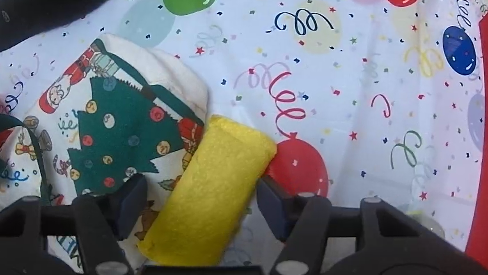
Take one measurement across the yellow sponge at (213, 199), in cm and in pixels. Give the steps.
Actual size ≈ 3.9 cm
Edge pixels: (179, 180), (241, 216)
Size in the image = √((241 − 179)² + (216 − 180)²) = 72 px
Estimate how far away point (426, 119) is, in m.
0.169
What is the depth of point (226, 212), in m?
0.156
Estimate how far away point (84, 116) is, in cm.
15.4
